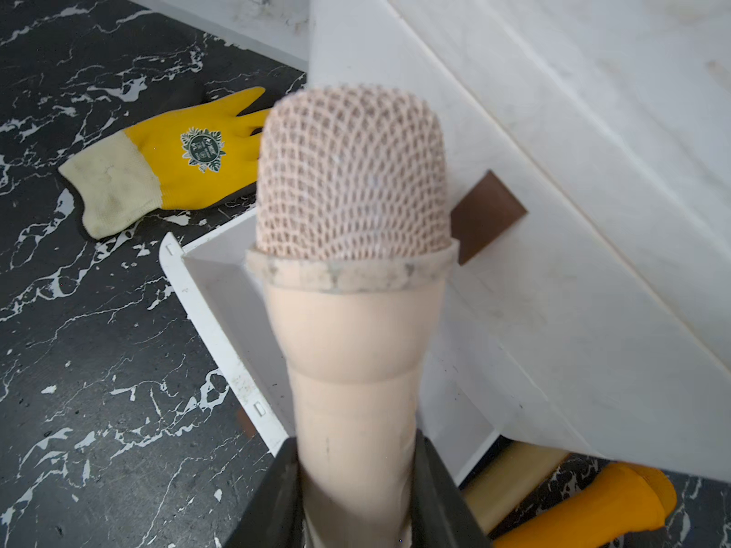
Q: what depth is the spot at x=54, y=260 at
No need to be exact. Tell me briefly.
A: 11 inches, roughly.
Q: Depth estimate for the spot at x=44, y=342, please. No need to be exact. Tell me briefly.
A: Roughly 10 inches.
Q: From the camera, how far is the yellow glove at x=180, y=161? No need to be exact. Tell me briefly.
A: About 12 inches.
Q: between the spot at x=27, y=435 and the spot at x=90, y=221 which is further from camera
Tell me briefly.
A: The spot at x=90, y=221.
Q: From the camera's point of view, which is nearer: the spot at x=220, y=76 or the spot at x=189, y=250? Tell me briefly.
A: Should be the spot at x=189, y=250.
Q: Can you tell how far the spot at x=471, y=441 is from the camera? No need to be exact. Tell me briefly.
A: Depth: 10 inches.
